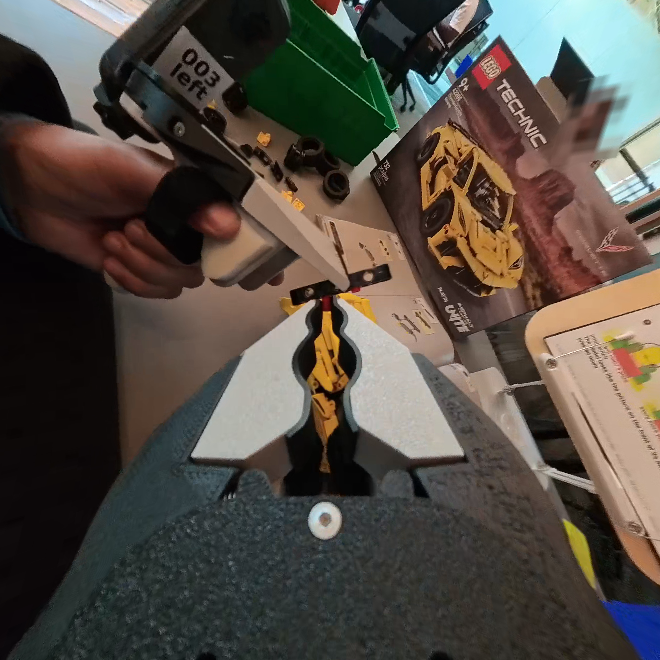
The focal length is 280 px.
<question>For this image, determine the depth of the surface at (429, 451). A rough figure will do. Use a full sentence.</question>
<answer>The estimated depth of the surface at (429, 451) from the camera is 6 centimeters.</answer>
<question>For my depth test, please say which of the surface at (524, 8) and the surface at (66, 87) is the farther object. Use a full sentence.</question>
<answer>Of the surface at (524, 8) and the surface at (66, 87), the one sitting further away is the surface at (524, 8).</answer>
<question>If you measured straight from the surface at (599, 507) to the surface at (66, 87) with a ruler, what would you get? A rough figure will do. Use a full sentence.</question>
<answer>In the real scene, the surface at (599, 507) and the surface at (66, 87) are separated by 298 centimeters, point to point.</answer>
<question>the surface at (530, 420) further than 300 centimeters from cam
True or false?</question>
<answer>false</answer>
<question>What's the distance to the surface at (487, 347) from the camera position? A rough figure will do. Use a full sentence.</question>
<answer>Relative to the camera, the surface at (487, 347) sits at a depth of 59 centimeters.</answer>
<question>Distance from camera to the surface at (599, 507) minus distance to the surface at (383, 352): what is it? A rough figure will do. Use a full sentence.</question>
<answer>The surface at (599, 507) is farther from the camera than the surface at (383, 352) by 177 centimeters.</answer>
